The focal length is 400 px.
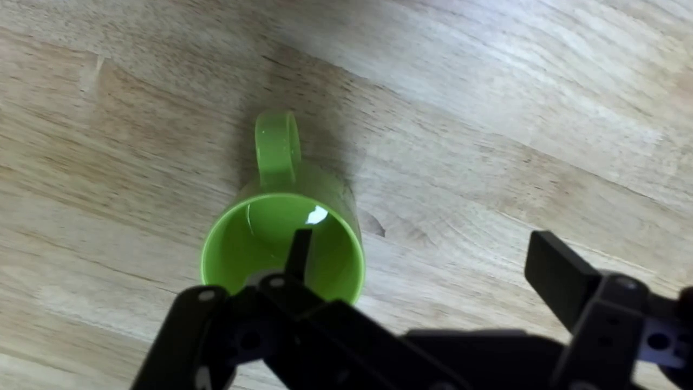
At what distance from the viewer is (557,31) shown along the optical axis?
0.27m

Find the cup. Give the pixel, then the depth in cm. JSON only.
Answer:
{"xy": [276, 149], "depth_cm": 20.1}

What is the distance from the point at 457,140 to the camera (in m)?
0.28

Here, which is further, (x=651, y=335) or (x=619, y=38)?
(x=619, y=38)

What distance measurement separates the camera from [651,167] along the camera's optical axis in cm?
29.5

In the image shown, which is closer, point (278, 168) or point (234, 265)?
point (278, 168)

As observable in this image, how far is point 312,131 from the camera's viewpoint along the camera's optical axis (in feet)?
0.92

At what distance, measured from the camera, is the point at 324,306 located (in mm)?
97

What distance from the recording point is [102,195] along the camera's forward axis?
287 mm

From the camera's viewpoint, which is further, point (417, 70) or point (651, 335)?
point (417, 70)

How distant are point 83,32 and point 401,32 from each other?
0.678 feet

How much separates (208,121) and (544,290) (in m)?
0.23

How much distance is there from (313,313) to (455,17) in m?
0.23

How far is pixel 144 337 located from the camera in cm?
32.3

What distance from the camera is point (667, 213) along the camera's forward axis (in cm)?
30.6

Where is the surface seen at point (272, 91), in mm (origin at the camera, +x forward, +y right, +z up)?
(271, -52, 72)

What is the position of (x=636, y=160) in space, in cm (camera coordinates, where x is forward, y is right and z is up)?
(29.3, 21.3, 2.7)

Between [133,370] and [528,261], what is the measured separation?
0.33 meters
